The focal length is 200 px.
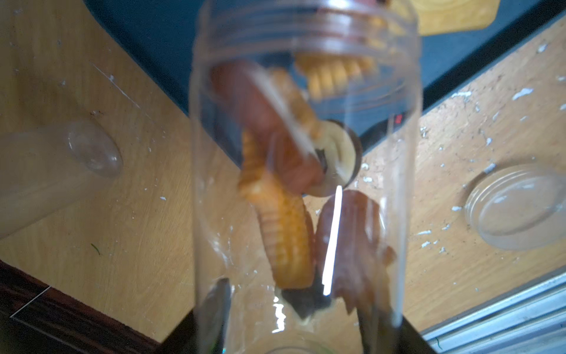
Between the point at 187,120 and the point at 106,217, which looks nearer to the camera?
the point at 187,120

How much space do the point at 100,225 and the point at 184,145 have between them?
18.3cm

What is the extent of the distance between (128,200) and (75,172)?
6.1 centimetres

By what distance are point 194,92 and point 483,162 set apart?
0.736 feet

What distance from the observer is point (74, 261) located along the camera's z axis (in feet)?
0.99

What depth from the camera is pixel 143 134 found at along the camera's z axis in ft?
0.60

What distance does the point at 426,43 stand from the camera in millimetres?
119

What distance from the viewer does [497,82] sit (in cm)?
12.5

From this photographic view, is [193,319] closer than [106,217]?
Yes

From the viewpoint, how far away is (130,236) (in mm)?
254

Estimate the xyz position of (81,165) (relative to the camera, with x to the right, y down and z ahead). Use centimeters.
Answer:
(-22.3, -1.4, 21.1)

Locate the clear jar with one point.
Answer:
(214, 183)

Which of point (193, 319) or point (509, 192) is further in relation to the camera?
point (509, 192)

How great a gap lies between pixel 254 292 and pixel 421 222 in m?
0.17

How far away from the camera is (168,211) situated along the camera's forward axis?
8.81 inches

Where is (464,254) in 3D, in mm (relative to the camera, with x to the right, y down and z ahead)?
(167, 67, 190)

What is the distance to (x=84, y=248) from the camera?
28.4 cm

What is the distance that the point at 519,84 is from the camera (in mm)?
124
